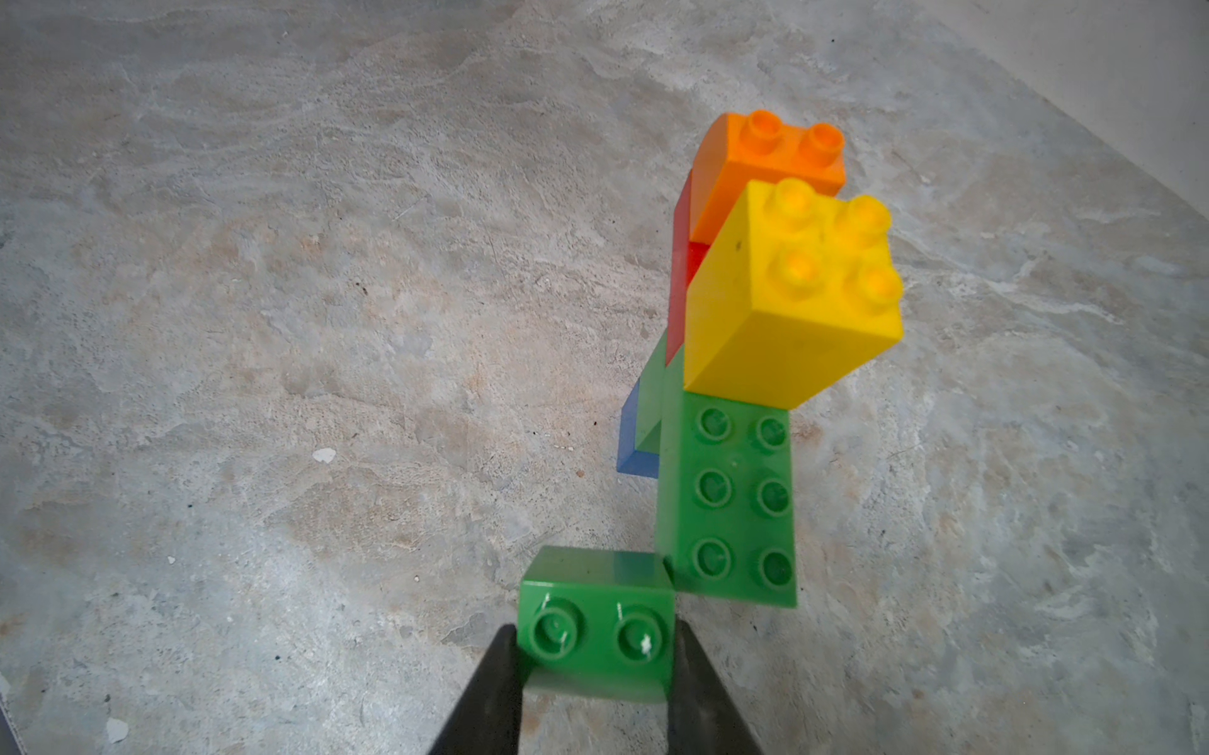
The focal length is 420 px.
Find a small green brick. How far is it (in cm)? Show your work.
Location: (598, 599)
Opposite edges: (518, 618), (673, 629)
Size in the image = √((673 − 518)² + (629 − 618)²) = 155 px
Physical size ≈ 3.2 cm
Depth = focal length × physical size / size in the image = 420 × 3.2 / 155 = 8.7 cm
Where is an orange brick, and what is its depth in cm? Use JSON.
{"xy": [749, 148], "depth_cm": 10.8}
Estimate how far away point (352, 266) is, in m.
0.234
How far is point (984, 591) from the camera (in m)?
0.212
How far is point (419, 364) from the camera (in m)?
0.219
